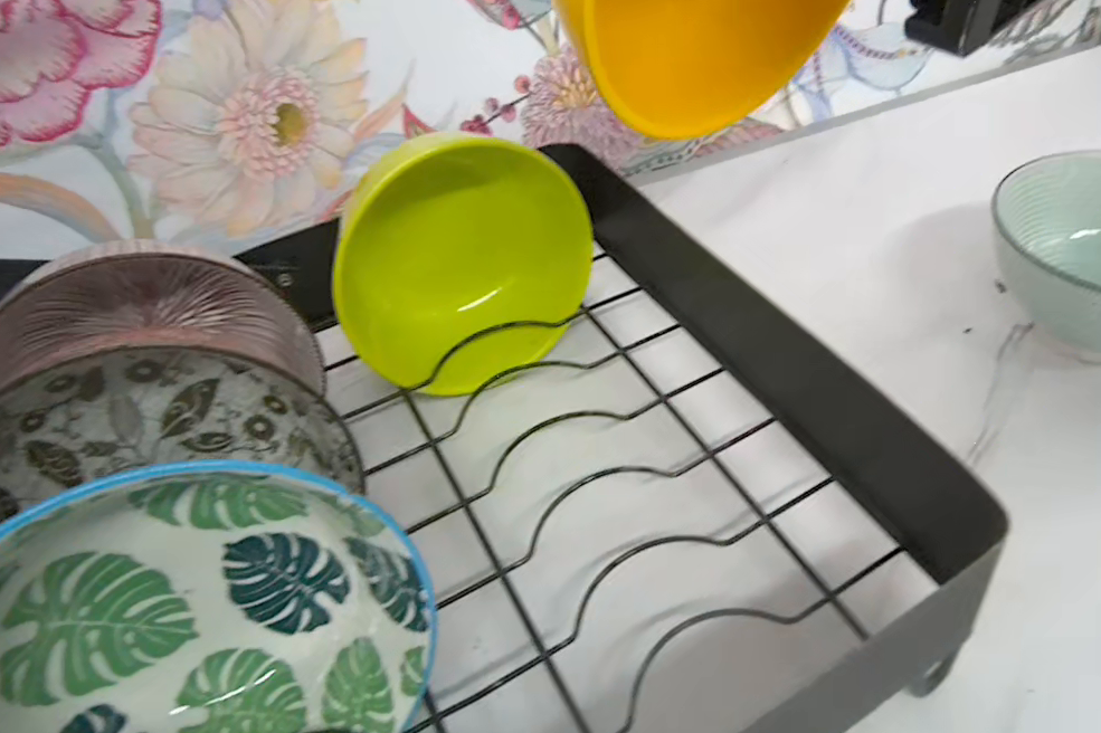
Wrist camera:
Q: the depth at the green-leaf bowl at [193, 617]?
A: 0.231 m
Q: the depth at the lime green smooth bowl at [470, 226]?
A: 0.347 m
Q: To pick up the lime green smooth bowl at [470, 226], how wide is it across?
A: 0.107 m
